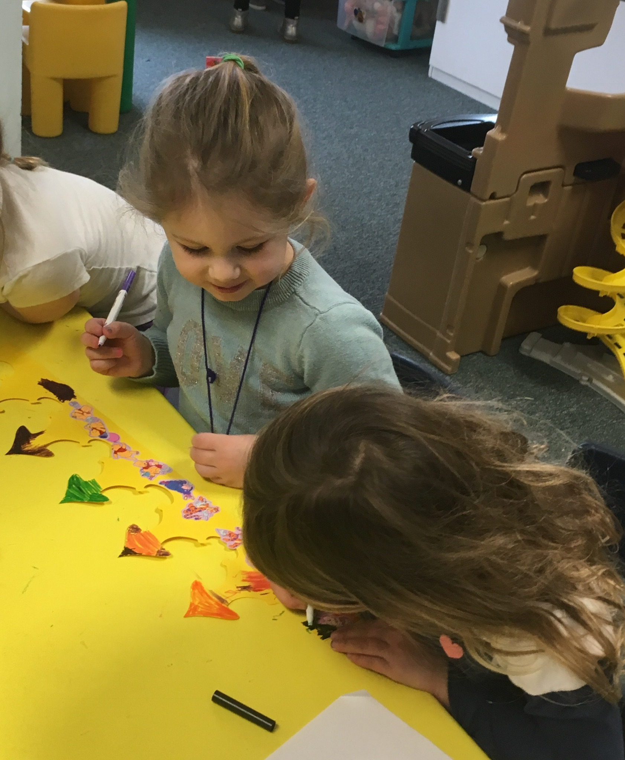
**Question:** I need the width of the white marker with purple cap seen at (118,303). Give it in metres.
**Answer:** 0.010 metres

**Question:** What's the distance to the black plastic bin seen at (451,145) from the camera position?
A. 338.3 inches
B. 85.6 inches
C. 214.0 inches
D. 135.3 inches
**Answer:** B

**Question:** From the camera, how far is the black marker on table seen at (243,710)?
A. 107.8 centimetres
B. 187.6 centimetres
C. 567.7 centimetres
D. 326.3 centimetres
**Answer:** A

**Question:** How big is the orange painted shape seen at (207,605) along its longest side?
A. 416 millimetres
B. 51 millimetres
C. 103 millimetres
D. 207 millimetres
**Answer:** B

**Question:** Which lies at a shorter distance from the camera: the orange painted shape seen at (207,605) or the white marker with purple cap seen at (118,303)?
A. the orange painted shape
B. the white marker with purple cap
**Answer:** A

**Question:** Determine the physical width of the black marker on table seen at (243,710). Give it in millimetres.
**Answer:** 12 millimetres

